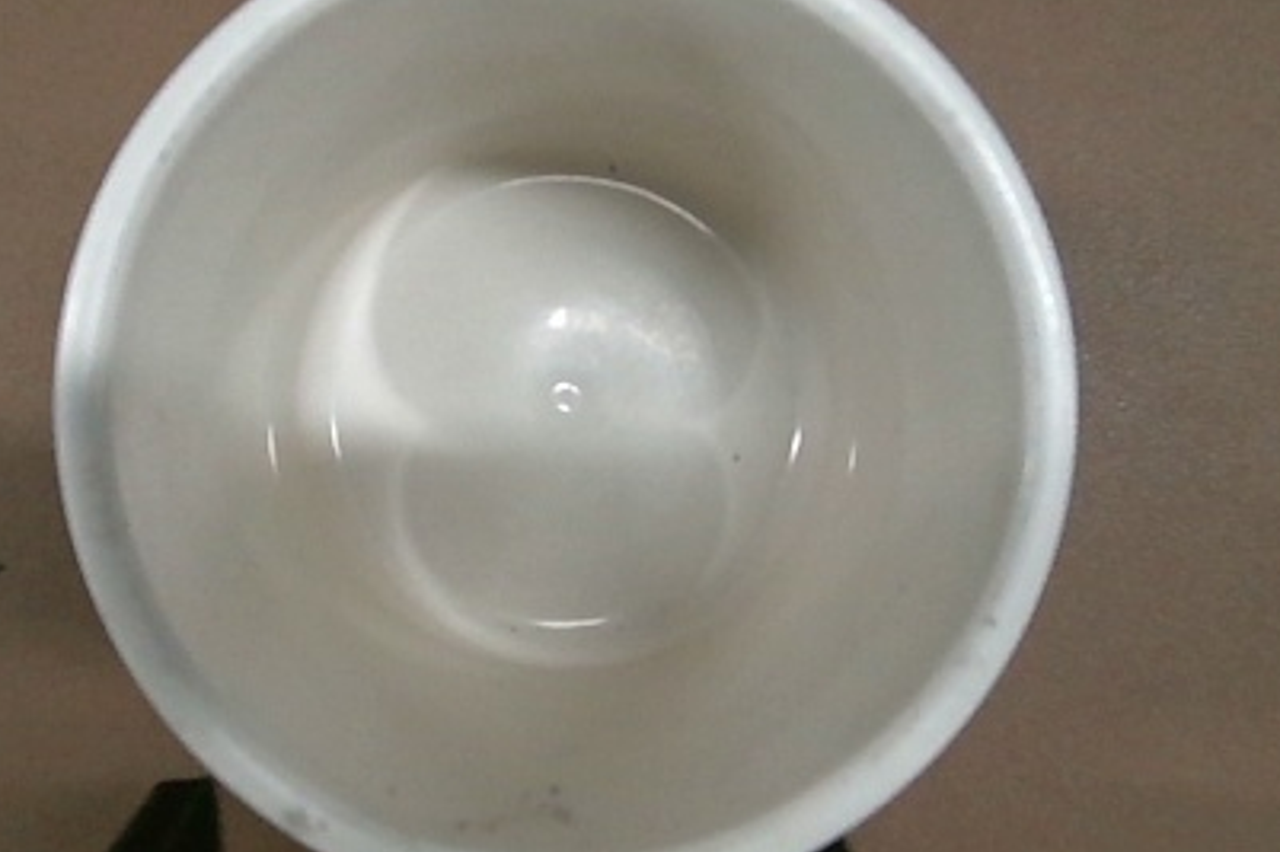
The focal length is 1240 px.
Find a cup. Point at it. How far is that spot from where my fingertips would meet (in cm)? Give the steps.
Where the fingertips would meet: at (488, 824), depth ≈ 16.4 cm
Cup: at (566, 336), depth ≈ 20.0 cm
Forward = object depth - fingertip depth = 20.0 - 16.4 = 3.6 cm
Right of the fingertips ≈ 1.0 cm
Down from the fingertips ≈ -6.6 cm
Distance = √(forward² + right² + down²) = √(3.6² + 1.0² + (-6.6)²) = 7.6 cm
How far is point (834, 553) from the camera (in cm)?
16.7
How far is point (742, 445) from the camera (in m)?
0.198
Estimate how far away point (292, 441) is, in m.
0.189
